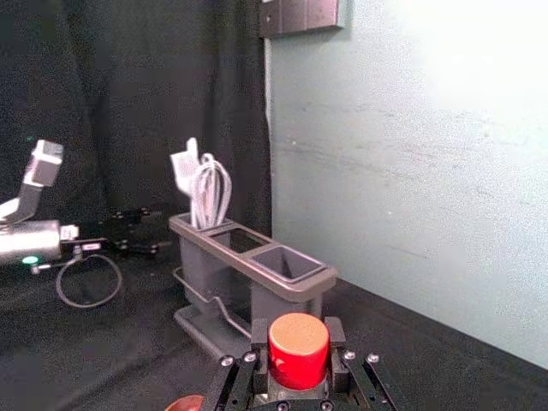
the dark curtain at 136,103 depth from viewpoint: 88 cm.
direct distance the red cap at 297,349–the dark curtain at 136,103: 89 cm.
